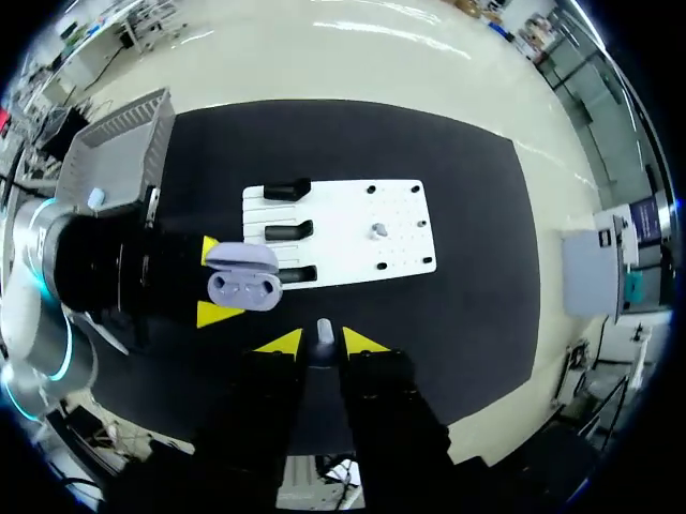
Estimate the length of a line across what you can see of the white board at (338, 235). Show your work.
Actual size ≈ 15.7 cm
Endpoints: (335, 182), (342, 284)
Apparent size = sqrt((342 - 335)^2 + (284 - 182)^2) = 102 px
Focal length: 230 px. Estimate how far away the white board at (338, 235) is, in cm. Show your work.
Distance from the camera = focal length * actual size / apparent size = 230 * 15.7 / 102 = 35.4 cm
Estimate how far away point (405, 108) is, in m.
0.389
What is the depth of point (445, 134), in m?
0.392
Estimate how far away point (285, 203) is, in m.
0.328
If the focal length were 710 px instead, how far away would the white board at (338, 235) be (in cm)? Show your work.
Distance from the camera = focal length * actual size / apparent size = 710 * 15.7 / 102 = 109.3 cm
